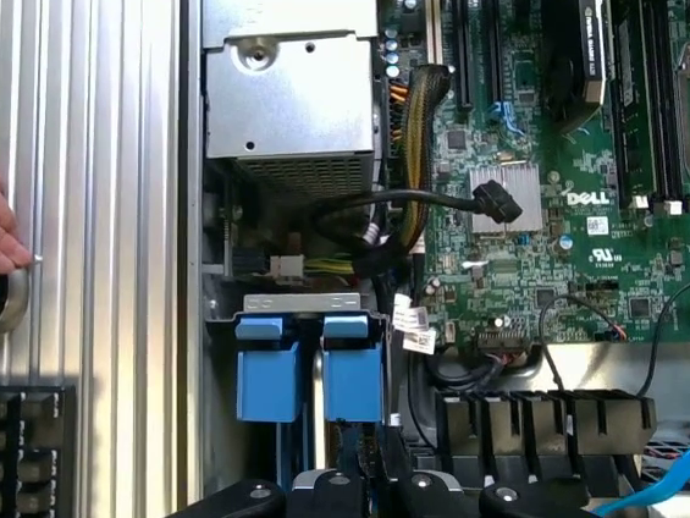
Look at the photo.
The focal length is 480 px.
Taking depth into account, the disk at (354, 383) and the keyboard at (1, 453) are 11 inches apart.
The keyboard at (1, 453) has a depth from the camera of 12 inches.
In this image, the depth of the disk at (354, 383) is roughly 7 inches.
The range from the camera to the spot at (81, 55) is 14 inches.
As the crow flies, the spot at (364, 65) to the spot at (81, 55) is 12 inches.
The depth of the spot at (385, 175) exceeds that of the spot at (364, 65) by 6 inches.
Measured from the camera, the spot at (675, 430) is 12 inches away.
